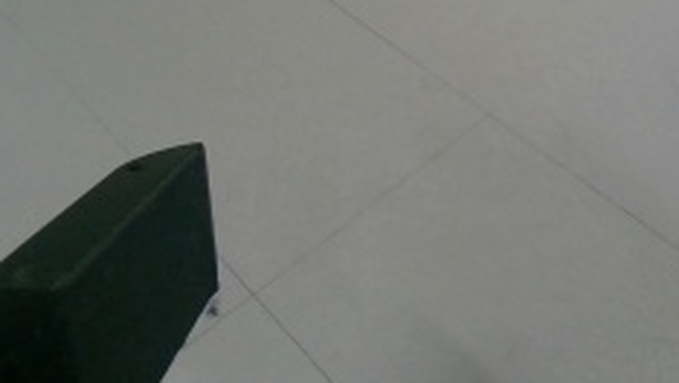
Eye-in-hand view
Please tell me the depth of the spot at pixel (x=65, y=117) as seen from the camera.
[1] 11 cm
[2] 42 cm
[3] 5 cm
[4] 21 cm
4
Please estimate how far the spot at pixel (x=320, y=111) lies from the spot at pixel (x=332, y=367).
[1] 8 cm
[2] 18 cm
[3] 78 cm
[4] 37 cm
1
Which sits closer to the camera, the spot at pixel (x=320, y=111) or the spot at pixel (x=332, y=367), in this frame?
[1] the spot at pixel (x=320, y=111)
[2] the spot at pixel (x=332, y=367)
2
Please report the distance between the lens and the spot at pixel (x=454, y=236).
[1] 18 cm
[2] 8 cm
1
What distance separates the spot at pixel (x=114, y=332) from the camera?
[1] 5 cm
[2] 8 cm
2
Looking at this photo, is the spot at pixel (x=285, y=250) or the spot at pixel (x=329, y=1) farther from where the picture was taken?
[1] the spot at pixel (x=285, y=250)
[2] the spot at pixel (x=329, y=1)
2
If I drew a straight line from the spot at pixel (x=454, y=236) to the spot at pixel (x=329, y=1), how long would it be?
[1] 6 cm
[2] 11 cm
2
